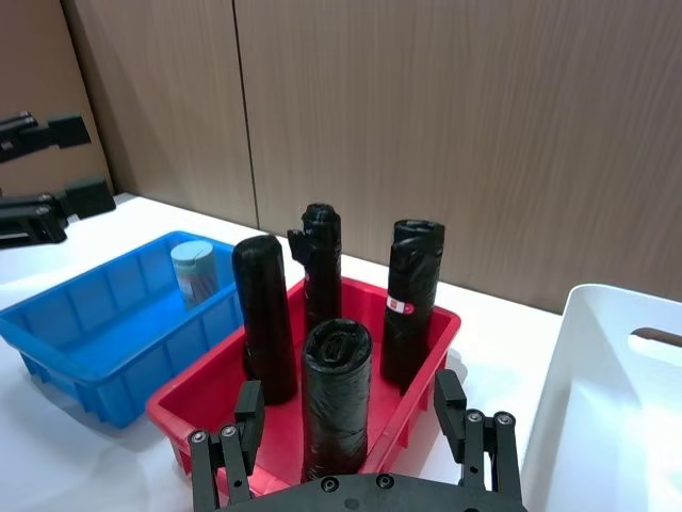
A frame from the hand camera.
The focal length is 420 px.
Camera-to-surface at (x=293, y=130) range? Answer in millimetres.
About 615 millimeters

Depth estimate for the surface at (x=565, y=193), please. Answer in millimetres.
About 463 millimeters

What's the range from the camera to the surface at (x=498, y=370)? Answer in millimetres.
About 443 millimeters

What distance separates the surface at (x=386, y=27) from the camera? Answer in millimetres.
About 486 millimeters

